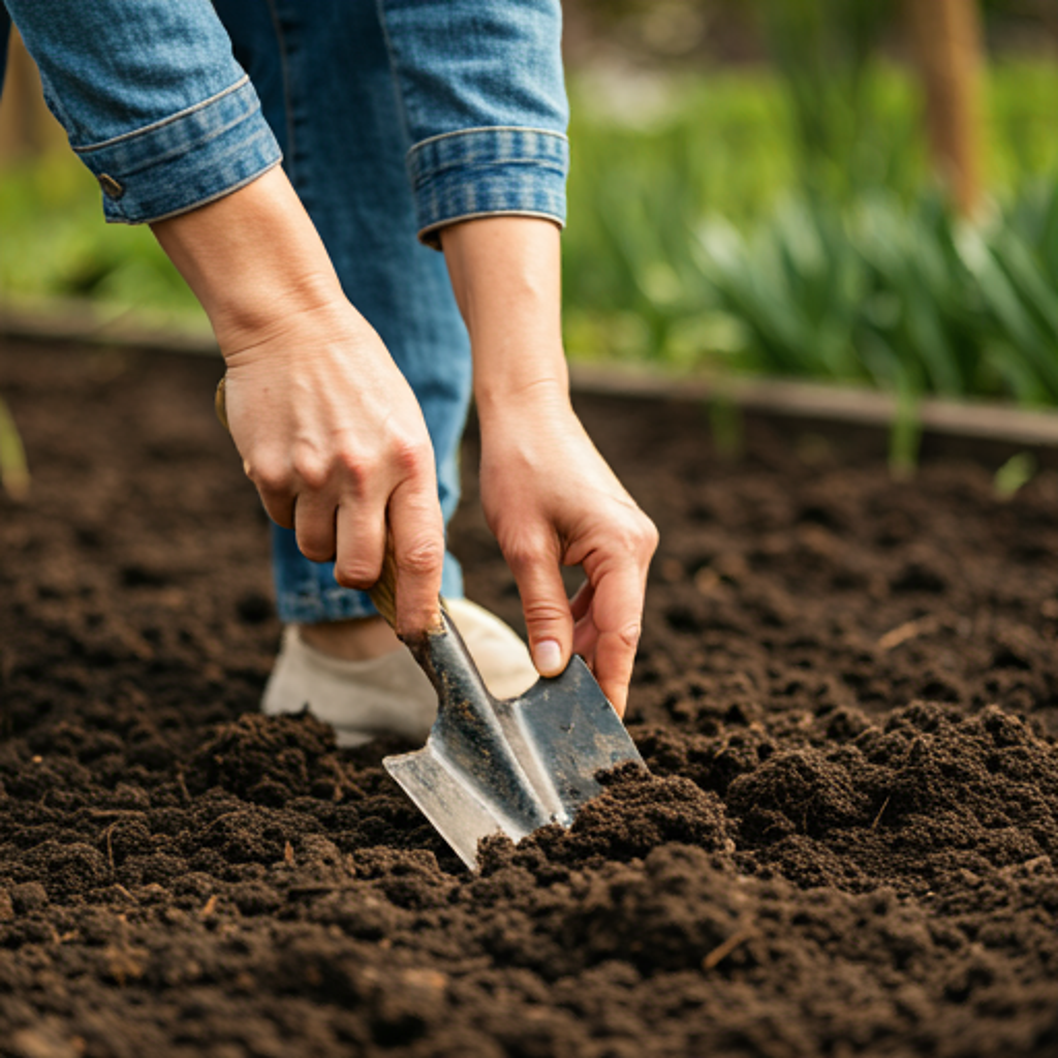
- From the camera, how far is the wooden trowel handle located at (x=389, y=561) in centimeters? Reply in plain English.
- 75.7 cm, roughly.
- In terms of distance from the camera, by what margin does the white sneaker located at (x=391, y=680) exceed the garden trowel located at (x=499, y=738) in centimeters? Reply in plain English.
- My estimate is 12.7 cm.
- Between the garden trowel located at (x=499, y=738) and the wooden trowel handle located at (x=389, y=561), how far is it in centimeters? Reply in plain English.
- Somewhere around 9.2 cm.
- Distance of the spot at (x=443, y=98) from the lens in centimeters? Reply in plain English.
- Close to 79.5 cm.
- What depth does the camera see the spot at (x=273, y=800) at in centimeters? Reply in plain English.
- I'd estimate 82.0 cm.
